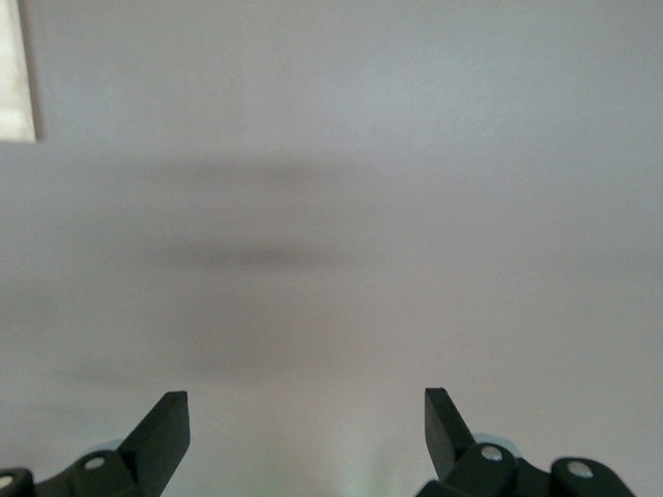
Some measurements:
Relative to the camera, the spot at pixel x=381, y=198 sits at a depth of five hundred five millimetres.
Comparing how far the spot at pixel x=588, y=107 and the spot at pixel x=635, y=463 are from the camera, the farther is the spot at pixel x=635, y=463.
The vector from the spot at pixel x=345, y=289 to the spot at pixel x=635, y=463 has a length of five hundred twelve millimetres.
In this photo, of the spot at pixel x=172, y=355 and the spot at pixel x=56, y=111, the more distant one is the spot at pixel x=172, y=355.
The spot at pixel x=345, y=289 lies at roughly five hundred thirty-nine millimetres from the camera.
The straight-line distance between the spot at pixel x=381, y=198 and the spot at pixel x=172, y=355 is three hundred seventy-one millimetres.
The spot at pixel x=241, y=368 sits five hundred seventy-six millimetres from the camera.
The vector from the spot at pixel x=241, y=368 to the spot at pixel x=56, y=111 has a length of four hundred eleven millimetres.
